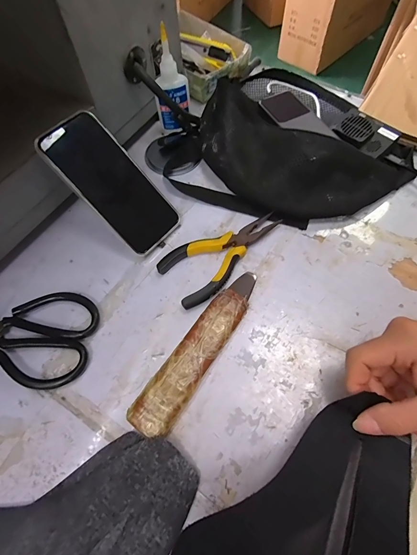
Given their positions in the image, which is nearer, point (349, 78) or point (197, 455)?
point (197, 455)

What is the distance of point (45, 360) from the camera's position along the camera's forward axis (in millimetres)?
313

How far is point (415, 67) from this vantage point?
1.583 feet

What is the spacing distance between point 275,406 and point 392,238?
24.7 centimetres

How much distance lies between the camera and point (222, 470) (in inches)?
10.45

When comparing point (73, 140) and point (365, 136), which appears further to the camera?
point (365, 136)

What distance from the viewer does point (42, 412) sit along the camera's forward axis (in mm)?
292

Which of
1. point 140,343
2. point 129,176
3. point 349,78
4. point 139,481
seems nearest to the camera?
point 139,481

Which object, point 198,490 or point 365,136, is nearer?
point 198,490

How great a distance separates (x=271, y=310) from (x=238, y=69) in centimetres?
41.1

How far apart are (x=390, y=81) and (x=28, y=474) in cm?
68.0

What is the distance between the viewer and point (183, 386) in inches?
11.13

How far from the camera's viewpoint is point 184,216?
394 mm

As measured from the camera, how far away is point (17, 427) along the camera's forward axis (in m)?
0.287

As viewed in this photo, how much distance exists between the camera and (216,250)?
0.362 m

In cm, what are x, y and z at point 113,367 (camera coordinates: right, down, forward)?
(-9.7, 9.2, 30.9)

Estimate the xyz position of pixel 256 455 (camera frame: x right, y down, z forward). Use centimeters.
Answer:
(4.3, 15.9, 27.0)

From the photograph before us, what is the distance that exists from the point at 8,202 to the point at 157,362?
9.37 inches

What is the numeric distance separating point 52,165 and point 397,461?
16.57 inches

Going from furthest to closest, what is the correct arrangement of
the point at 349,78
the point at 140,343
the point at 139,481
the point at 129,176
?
the point at 349,78 > the point at 129,176 > the point at 140,343 > the point at 139,481

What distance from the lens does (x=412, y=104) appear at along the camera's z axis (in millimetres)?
441

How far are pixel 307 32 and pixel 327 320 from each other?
6.525 feet

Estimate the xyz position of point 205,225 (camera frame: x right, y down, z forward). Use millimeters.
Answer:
(-4, -67, 387)
